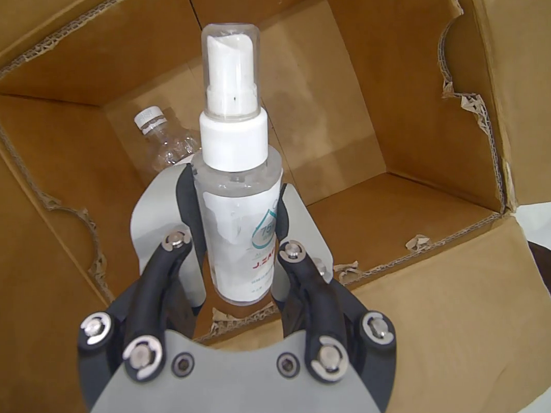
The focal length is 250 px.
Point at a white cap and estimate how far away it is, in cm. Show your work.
Position in the image: (152, 113)
Endpoints: (137, 126), (161, 111)
Size in the image = √((161 - 137)² + (126 - 111)²) = 28 px
True size ≈ 2.9 cm
Distance = focal length × true size / size in the image = 250 × 2.9 / 28 = 25.9 cm
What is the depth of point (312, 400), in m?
0.051
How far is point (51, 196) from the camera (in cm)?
16.8
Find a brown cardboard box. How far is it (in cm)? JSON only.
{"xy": [69, 23], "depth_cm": 13.8}
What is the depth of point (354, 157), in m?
0.309
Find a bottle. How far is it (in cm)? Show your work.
Position in the image: (237, 171)
Endpoints: (192, 170), (280, 156)
Size in the image = √((280 - 192)² + (170 - 156)²) = 89 px
True size ≈ 3.9 cm
Distance = focal length × true size / size in the image = 250 × 3.9 / 89 = 11.0 cm
